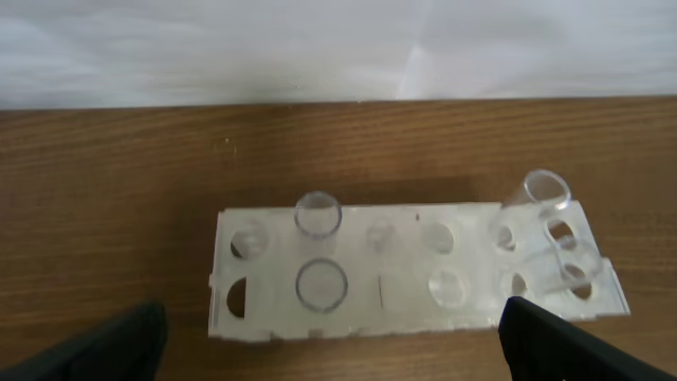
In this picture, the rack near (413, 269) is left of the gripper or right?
right

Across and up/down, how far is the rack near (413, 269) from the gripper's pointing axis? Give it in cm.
right 3.3 centimetres; down 2.5 centimetres

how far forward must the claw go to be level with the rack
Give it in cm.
about 5.4 centimetres

